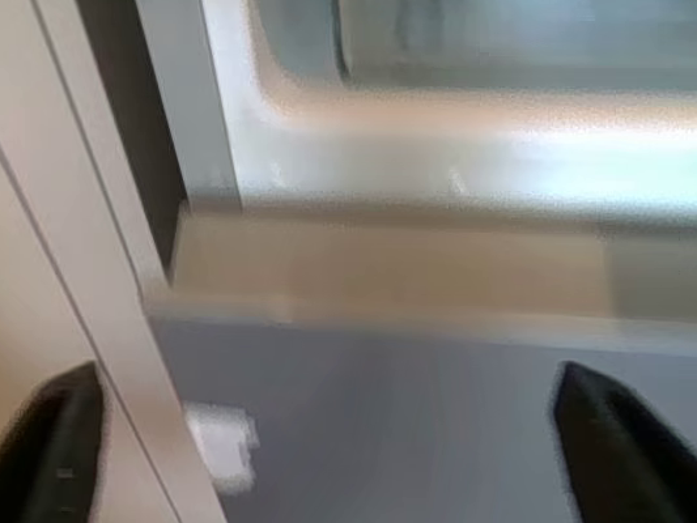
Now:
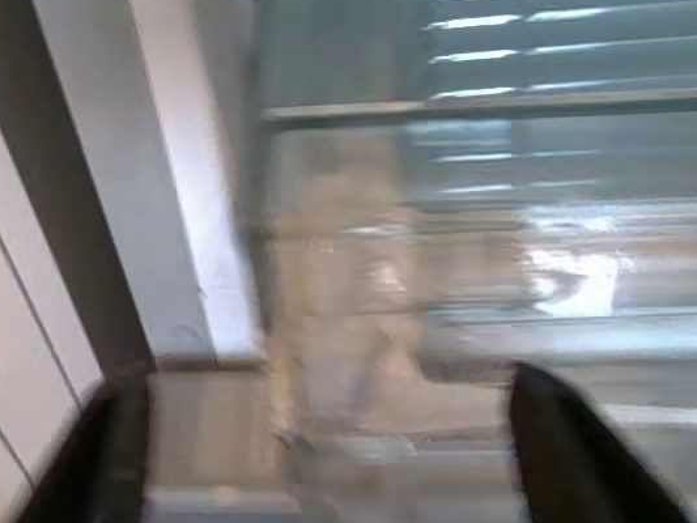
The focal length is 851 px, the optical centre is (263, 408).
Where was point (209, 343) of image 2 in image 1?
[237, 181]
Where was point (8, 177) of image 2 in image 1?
[71, 18]
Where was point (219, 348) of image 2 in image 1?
[245, 187]
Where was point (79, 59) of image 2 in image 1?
out of view
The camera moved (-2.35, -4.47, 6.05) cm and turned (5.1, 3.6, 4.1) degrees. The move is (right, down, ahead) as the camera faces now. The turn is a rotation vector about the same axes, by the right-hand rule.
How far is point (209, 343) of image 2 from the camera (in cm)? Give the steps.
Match in image 1: (237, 181)
Lens distortion: small
With the camera's turn undone = (237, 181) rotated by (-5.1, -3.6, -4.1) degrees = (171, 264)
Shift in y = 264 - 343 = -79 px
Pixels from centre = 264 - 408 = -144 px
Depth = (focal length * move down - pixels from centre * move ahead) / shift = (851 * (-4.47) - (-144) * 6.05) / (-79) = (-3803.97 - (-871.2)) / (-79) = -2932.77 / (-79) = 37.1 cm
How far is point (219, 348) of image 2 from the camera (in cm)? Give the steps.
Match in image 1: (245, 187)
Lens distortion: small
With the camera's turn undone = (245, 187) rotated by (-5.1, -3.6, -4.1) degrees = (179, 269)
Shift in y = 269 - 348 = -79 px
Pixels from centre = 269 - 408 = -139 px
Depth = (focal length * move down - pixels from centre * move ahead) / shift = (851 * (-4.47) - (-139) * 6.05) / (-79) = (-3803.97 - (-840.95)) / (-79) = -2963.02 / (-79) = 37.5 cm
